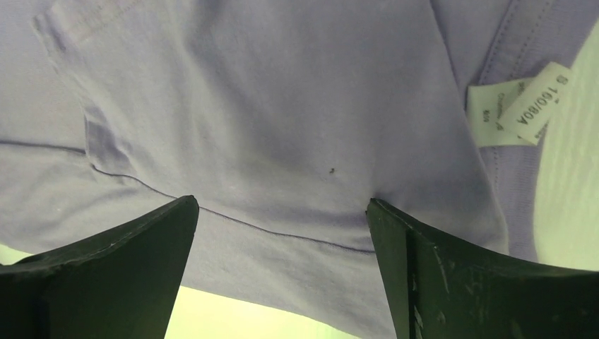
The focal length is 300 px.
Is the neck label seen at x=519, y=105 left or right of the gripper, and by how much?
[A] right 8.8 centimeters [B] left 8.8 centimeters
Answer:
A
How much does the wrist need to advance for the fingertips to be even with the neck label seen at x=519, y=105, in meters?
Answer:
0.006 meters
